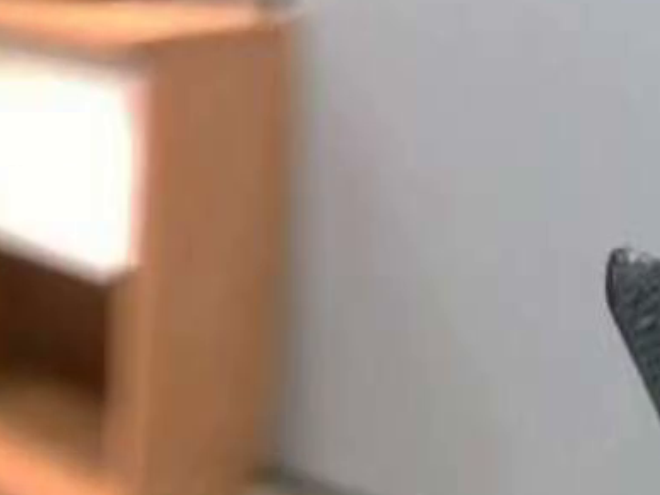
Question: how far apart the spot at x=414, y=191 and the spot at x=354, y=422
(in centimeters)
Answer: ~22.1 cm

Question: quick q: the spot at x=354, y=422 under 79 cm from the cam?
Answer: no

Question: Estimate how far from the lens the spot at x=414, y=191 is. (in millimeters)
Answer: ~917 mm

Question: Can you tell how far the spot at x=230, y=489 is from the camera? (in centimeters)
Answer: ~83.4 cm

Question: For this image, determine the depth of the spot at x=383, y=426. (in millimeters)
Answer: ~986 mm

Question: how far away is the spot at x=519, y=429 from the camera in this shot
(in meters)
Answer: ~0.941 m

